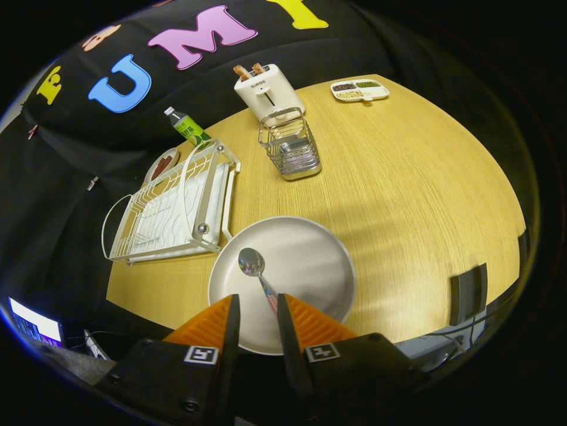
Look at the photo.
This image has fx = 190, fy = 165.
[INFO] camera range to the plate near (312,260): 9.4 inches
[INFO] camera range to the spoon near (254,267): 10.1 inches
[INFO] camera range to the surface at (172,272): 13.5 inches
[INFO] camera range to the round light-wood table near (407,177): 9.5 inches
[INFO] camera range to the surface at (214,241): 11.9 inches
[INFO] camera range to the surface at (182,91): 22.6 inches
[INFO] nearest pick (the surface at (113,200), the surface at (345,146)): The surface at (345,146)
